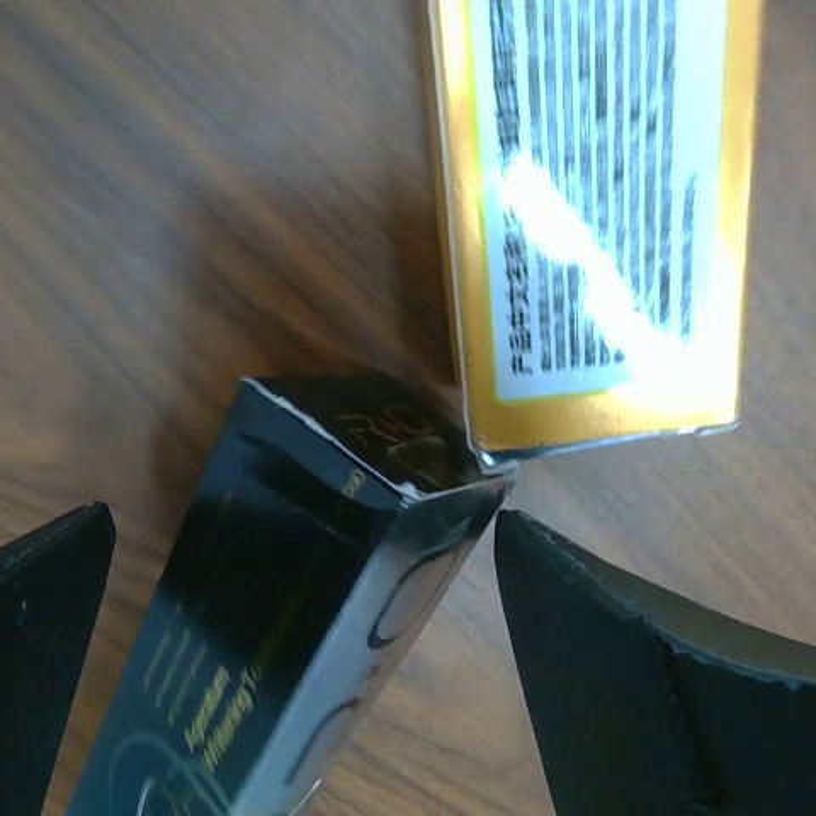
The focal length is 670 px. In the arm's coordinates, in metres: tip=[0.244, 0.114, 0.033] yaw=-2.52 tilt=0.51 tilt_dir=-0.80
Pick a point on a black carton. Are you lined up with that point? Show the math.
Black carton: pixel (344, 502)
Where the gripper would land: (300, 522)
Error right in the picture ≈ 0.011 m
Error up in the picture ≈ 0.025 m
Picture right, in the arm's axes = (cos(yaw), sin(yaw)) = (cos(-2.52), sin(-2.52)) = (-0.813, -0.582)
Picture up, in the arm's axes = (-sin(yaw), cos(yaw)) = (0.582, -0.813)
Move = error right × picture right + error up × picture up = 0.011 × (-0.813, -0.582) + 0.025 × (0.582, -0.813) = (0.006, -0.027) m
New position = tip + move = (0.244, 0.114) + (0.006, -0.027) = (0.250, 0.087) m
Length of the move = √(0.006² + (-0.027)²) = 0.028 m
Lined up (within 0.02 m)? 0.028 ≥ 0.02, so no
